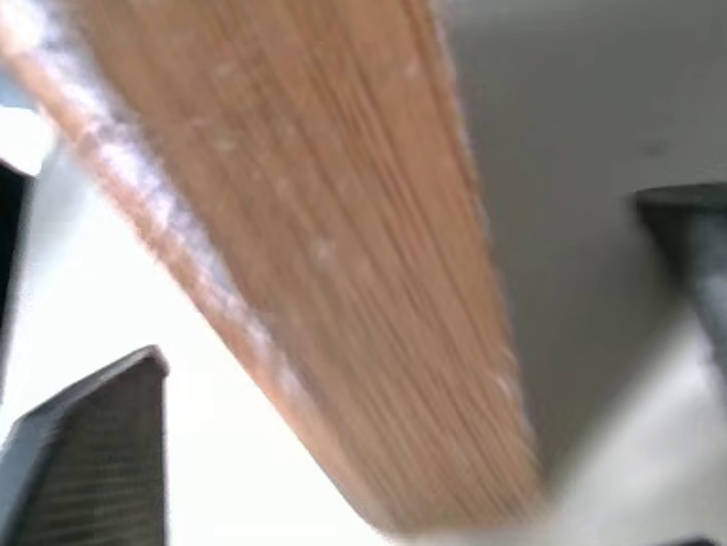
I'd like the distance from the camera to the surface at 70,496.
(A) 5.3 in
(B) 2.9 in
B
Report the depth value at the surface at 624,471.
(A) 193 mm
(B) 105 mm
B
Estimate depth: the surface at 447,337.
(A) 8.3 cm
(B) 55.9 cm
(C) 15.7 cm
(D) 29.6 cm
A
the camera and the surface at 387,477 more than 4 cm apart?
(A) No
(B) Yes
B
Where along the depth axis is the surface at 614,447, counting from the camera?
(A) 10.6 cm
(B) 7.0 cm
A
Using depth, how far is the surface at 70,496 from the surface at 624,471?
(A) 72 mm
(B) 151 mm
A
